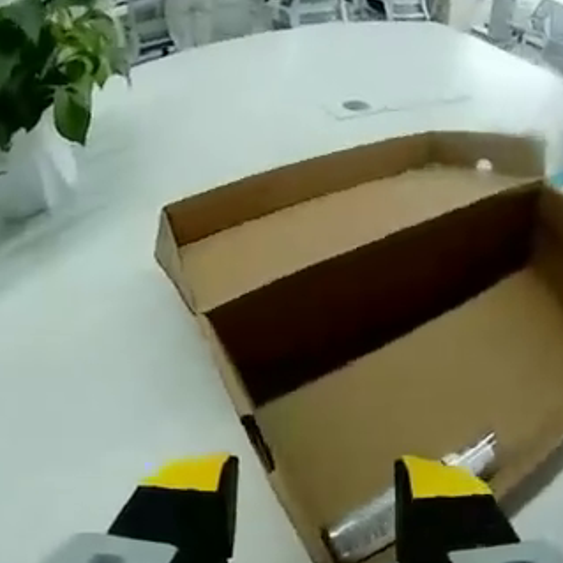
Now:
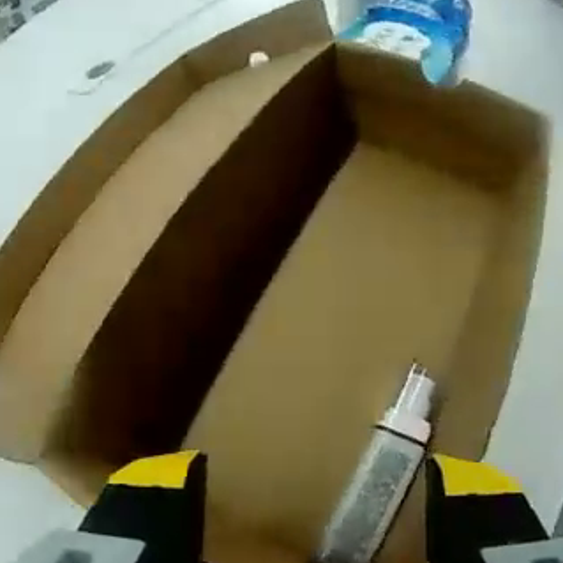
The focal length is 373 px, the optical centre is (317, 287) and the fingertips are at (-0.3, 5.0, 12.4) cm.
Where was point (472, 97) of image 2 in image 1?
out of view
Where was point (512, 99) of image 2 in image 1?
out of view
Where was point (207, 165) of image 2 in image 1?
[406, 224]
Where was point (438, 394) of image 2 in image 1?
[492, 465]
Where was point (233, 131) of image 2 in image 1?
[440, 209]
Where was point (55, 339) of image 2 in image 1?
[230, 269]
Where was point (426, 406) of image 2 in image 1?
[480, 467]
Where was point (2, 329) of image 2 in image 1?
[192, 238]
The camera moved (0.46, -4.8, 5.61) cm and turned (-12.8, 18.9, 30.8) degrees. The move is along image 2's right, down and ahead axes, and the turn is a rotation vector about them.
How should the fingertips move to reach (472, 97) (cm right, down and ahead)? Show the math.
Same point in image 1: out of view, so can't triangulate
Depth by eye: about 20.3 cm
Right of the camera: about 10.0 cm
Down from the camera: about -12.2 cm
From the fingertips = (right, down, depth) - fingertips = (10.0, -12.2, 20.3) - (-0.3, 5.0, 12.4) = (10.3, -17.2, 7.9) cm
Between the fingers? no
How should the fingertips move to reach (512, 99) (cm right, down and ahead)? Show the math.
Same point in image 1: out of view, so can't triangulate
Depth by eye: about 19.0 cm
Right of the camera: about 12.3 cm
Down from the camera: about -11.9 cm
From the fingertips = (right, down, depth) - fingertips = (12.3, -11.9, 19.0) - (-0.3, 5.0, 12.4) = (12.6, -16.9, 6.6) cm
Between the fingers? no
